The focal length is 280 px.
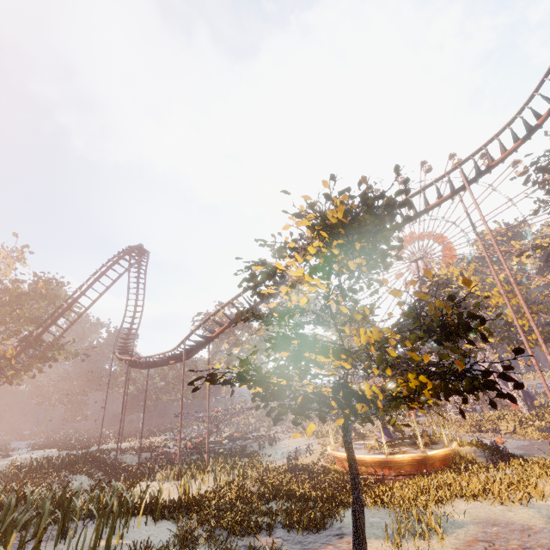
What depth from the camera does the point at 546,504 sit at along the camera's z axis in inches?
309

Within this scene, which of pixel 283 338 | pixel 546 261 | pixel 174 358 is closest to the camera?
pixel 283 338

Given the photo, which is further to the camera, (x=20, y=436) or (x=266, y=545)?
(x=20, y=436)

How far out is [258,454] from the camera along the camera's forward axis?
26.7m

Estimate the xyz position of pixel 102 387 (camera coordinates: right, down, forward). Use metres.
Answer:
(-45.43, 29.57, 72.50)

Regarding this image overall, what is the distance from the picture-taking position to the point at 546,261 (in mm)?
31391

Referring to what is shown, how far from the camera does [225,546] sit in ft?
21.4

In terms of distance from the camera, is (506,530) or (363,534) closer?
(363,534)

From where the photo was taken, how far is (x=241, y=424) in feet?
193

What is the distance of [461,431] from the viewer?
101ft

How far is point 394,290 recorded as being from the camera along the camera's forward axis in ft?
15.4

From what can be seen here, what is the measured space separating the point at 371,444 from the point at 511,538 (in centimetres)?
1044

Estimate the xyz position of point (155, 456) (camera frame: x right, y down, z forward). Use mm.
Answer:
(-11835, 18073, 27344)

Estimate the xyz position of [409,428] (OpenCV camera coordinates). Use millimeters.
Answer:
(18126, 20674, 37062)

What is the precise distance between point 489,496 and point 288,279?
995 cm

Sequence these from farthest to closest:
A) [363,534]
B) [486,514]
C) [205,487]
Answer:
[205,487], [486,514], [363,534]

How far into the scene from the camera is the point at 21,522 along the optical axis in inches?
234

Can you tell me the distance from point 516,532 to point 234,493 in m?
11.1

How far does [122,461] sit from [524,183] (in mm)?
55115

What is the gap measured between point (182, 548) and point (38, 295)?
109 feet

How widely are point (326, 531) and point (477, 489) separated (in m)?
5.21

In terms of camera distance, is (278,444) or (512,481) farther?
(278,444)

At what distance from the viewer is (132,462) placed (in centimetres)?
2839
